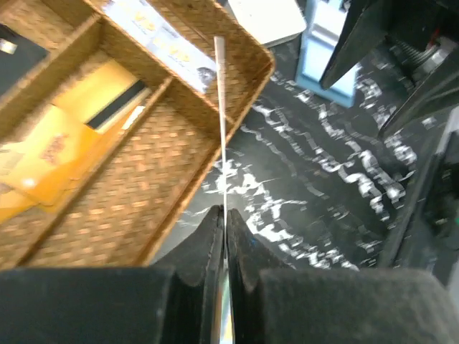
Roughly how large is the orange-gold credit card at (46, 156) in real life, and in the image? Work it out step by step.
True span ≈ 7.8 cm
Edges: (23, 192), (72, 118)
Span in the image = sqrt((72 - 23)^2 + (192 - 118)^2) = 89 px
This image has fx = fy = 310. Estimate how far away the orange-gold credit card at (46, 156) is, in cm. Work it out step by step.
Depth = focal length * true span / span in the image = 310 * 7.8 / 89 = 27.2 cm
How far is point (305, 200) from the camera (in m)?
0.42
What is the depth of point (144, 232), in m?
0.31
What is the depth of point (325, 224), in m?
0.43
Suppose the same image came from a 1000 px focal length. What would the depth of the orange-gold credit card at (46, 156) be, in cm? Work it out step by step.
Depth = focal length * true span / span in the image = 1000 * 7.8 / 89 = 87.6 cm
